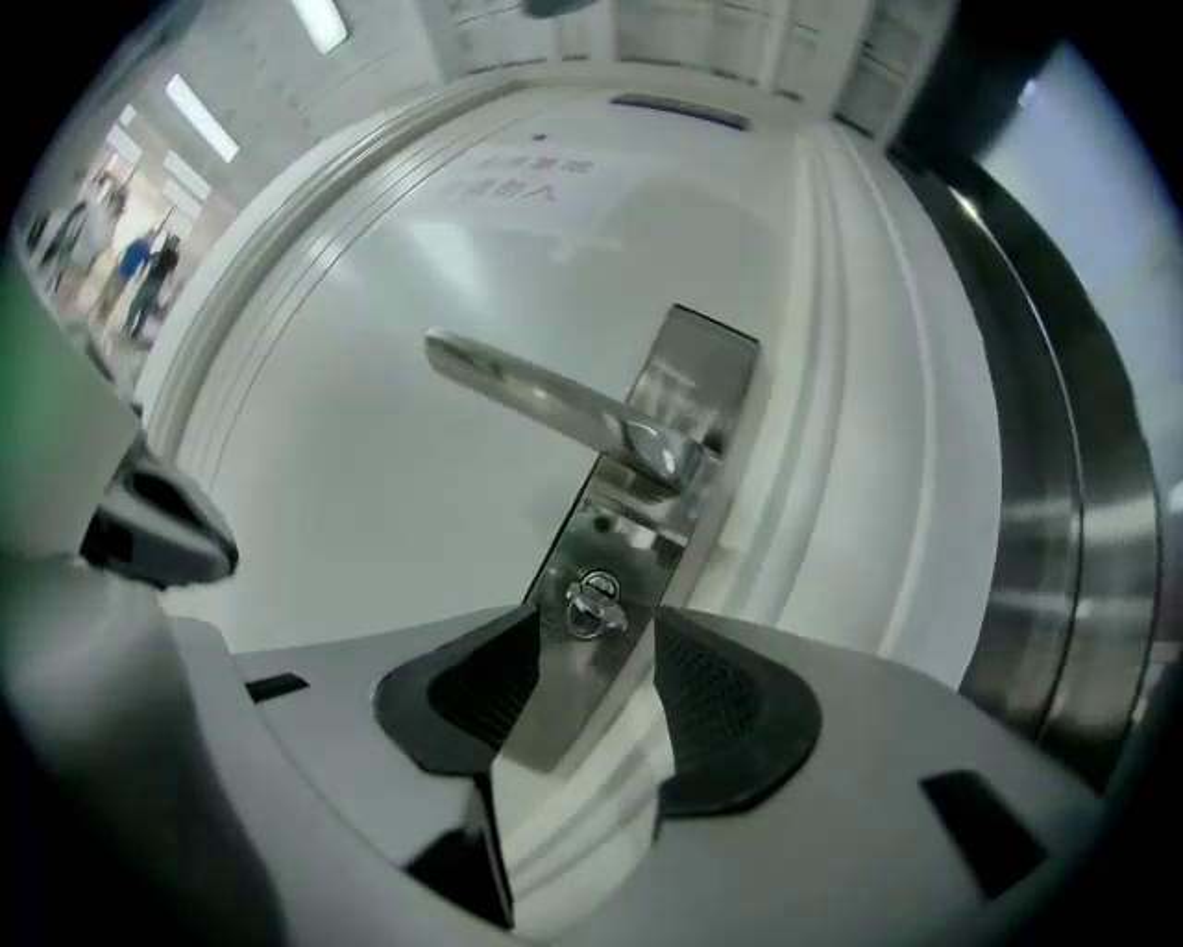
Between the steel lock plate and the small metal key, the nearer to the camera turns out to be the small metal key.
Measured across, the lever handle comes to 2.0 cm.
In this image, the depth of the lever handle is roughly 10.4 cm.
